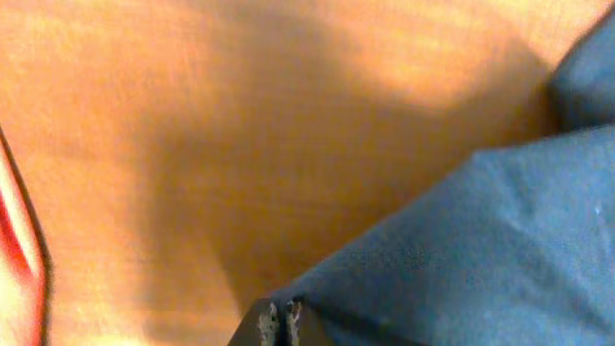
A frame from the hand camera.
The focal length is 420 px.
**Question:** In terms of distance to the camera, which is greater: the surface at <137, 48> or the surface at <614, 12>?
**Answer:** the surface at <614, 12>

**Question:** Estimate the real-world distance between the surface at <137, 48> and the surface at <294, 14>. No need to be exact.
**Answer:** approximately 6 cm

**Question:** What distance is there between the surface at <614, 12> and the surface at <303, 130>? No need to be exact.
**Answer:** approximately 16 cm

